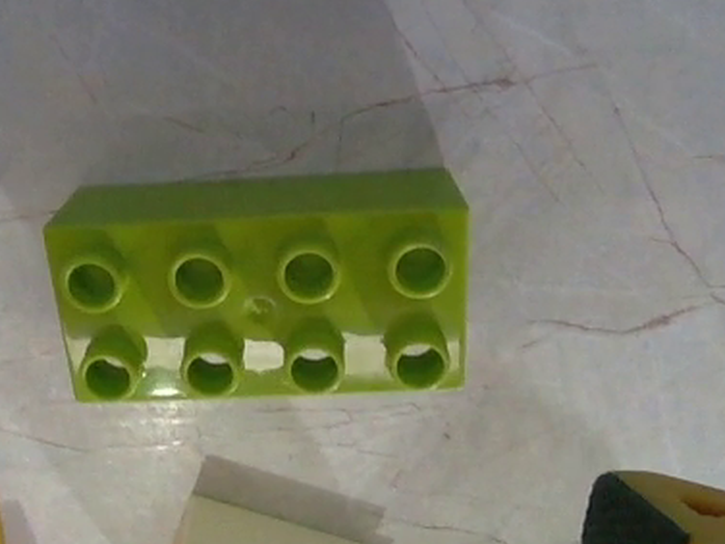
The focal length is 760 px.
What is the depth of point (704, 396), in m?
0.142
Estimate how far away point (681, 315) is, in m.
0.136
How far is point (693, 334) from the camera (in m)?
0.137
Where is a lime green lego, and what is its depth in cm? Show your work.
Location: (263, 286)
Endpoints: (57, 297), (465, 278)
Apparent size = √((465 - 57)² + (297 - 278)²) = 408 px
Real size ≈ 6.1 cm
Depth = focal length · real size / apparent size = 760 · 6.1 / 408 = 11.4 cm
